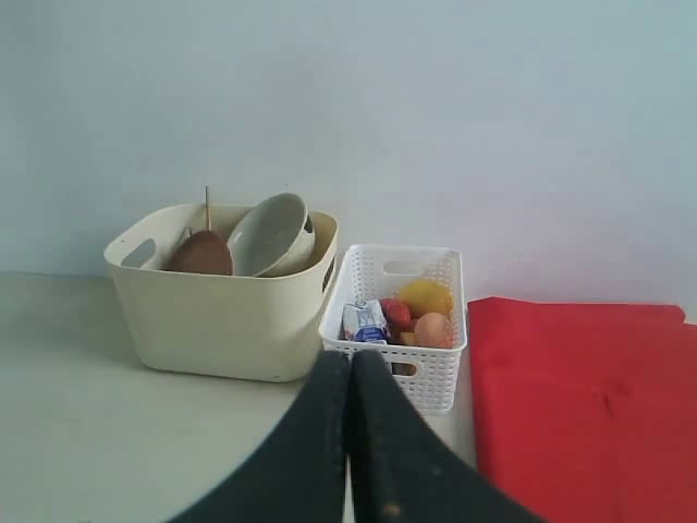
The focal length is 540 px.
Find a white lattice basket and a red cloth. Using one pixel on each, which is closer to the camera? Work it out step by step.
White lattice basket: pixel (374, 272), depth ≈ 71.9 cm
Red cloth: pixel (584, 389), depth ≈ 56.4 cm
Compare the depths: 56.4 < 71.9
Closer to the camera: red cloth
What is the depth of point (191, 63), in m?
0.651
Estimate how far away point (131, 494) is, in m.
0.478
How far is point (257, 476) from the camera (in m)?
0.071
